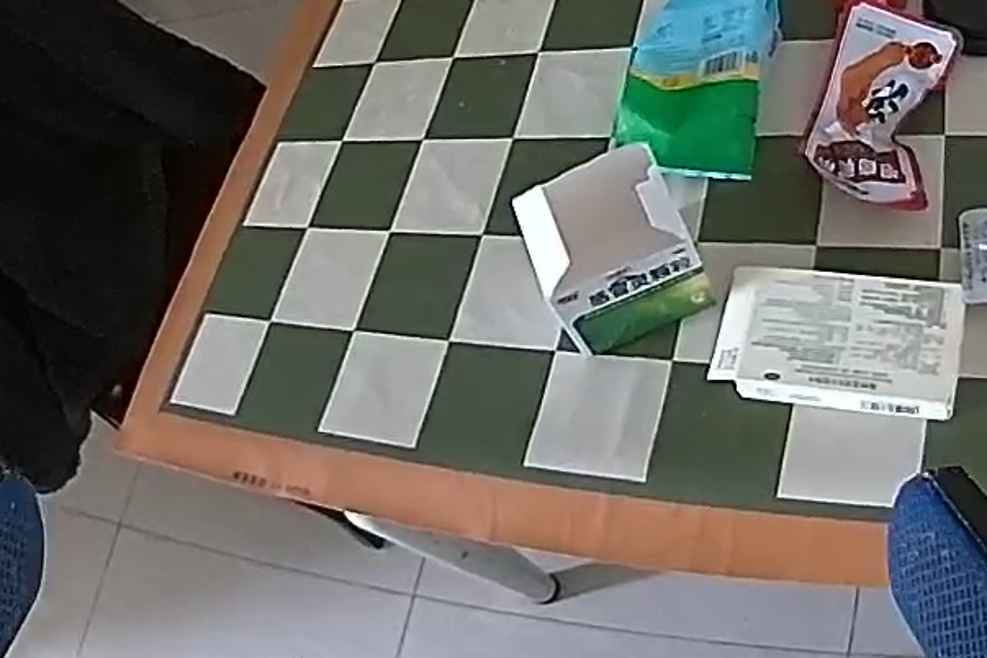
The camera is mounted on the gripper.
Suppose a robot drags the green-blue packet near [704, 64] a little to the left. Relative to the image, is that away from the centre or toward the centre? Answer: toward the centre
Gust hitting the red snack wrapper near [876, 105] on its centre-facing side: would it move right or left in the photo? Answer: right
